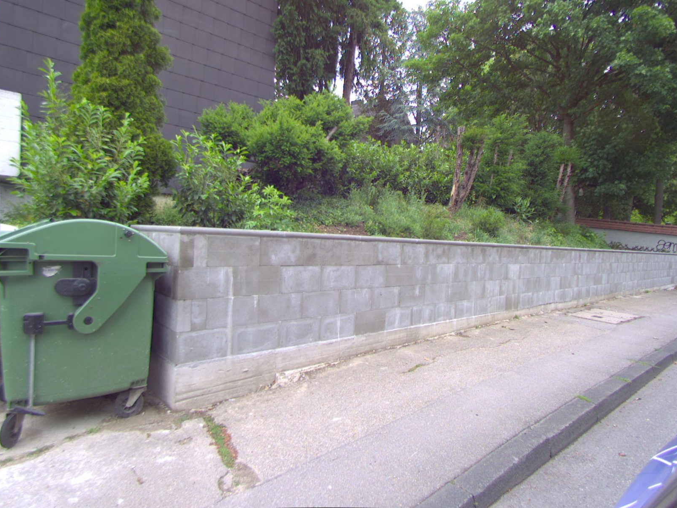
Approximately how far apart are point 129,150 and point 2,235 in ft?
8.12

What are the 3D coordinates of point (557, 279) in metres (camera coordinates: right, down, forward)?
(4.24, 0.47, 8.26)

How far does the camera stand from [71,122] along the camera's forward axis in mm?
4279

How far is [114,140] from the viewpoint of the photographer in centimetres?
460

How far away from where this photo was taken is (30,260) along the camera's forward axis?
2.64m

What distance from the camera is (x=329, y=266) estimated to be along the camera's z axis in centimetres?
432

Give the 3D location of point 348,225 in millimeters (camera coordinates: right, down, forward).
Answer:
(168, -448, 6957)

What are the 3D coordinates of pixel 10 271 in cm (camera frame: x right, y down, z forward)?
(-201, 10, 254)

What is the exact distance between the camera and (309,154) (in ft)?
21.0

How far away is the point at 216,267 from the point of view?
3.47 m

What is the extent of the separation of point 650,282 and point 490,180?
5.78m

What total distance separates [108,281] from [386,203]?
6375 millimetres

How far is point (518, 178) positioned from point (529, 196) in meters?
1.47

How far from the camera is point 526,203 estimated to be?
1299 centimetres

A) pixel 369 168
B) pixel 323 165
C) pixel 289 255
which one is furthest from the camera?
pixel 369 168

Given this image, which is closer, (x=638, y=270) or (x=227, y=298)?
(x=227, y=298)

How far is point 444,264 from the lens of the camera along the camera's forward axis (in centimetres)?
567

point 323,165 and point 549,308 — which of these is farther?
point 549,308

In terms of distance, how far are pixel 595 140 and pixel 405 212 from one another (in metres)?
12.9

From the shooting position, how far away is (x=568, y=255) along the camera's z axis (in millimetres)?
8544

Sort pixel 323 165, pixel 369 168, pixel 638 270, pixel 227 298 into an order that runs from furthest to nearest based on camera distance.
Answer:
pixel 638 270, pixel 369 168, pixel 323 165, pixel 227 298

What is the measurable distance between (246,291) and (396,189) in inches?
275

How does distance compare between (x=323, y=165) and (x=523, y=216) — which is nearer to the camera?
(x=323, y=165)
